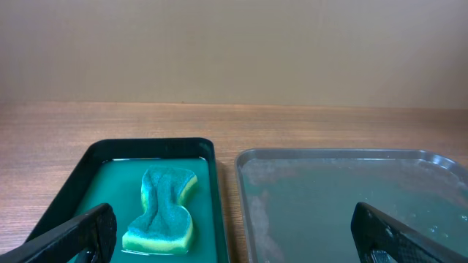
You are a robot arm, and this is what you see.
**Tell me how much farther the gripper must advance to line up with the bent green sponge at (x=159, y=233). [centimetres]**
10.2cm.

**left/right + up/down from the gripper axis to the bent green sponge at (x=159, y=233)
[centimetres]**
7.7cm to the left; 13.0cm down.

